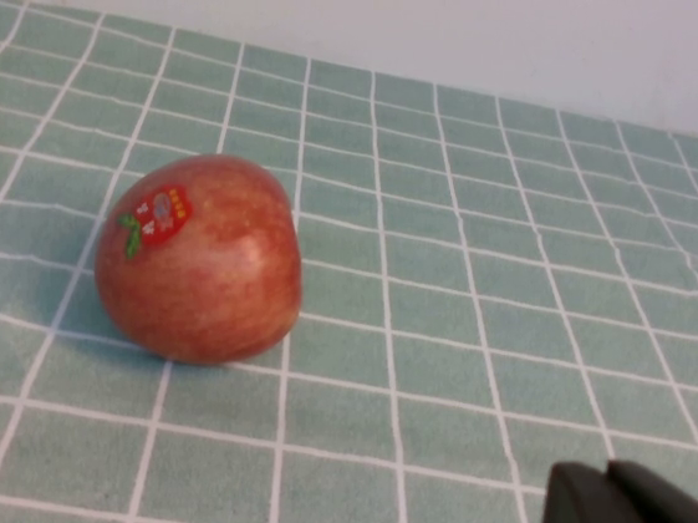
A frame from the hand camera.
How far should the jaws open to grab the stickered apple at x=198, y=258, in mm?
About 82 mm.

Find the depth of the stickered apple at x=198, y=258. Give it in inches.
11.0 in from the camera.

